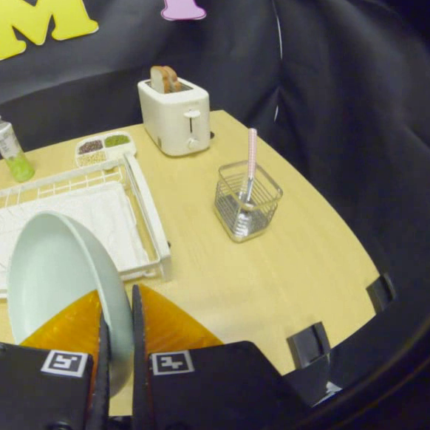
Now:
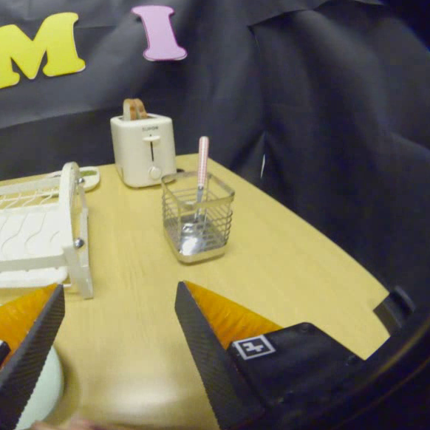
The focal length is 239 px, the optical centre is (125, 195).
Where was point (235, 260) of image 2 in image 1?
[272, 236]
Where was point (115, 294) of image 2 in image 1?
[190, 272]
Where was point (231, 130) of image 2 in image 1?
[247, 84]
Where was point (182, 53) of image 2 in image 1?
[201, 13]
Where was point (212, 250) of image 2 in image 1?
[258, 230]
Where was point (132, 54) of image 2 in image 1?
[149, 13]
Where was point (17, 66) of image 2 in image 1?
[21, 33]
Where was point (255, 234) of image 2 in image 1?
[284, 211]
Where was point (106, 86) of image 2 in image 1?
[124, 46]
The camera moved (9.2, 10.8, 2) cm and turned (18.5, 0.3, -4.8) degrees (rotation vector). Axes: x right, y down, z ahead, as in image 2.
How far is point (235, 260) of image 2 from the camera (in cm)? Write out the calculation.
Match in image 1: (272, 236)
Lens distortion: too large to triangulate
Estimated depth ~ 28.0 cm
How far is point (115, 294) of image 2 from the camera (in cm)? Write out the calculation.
Match in image 1: (190, 272)
Lens distortion: too large to triangulate
Estimated depth ~ 25.3 cm
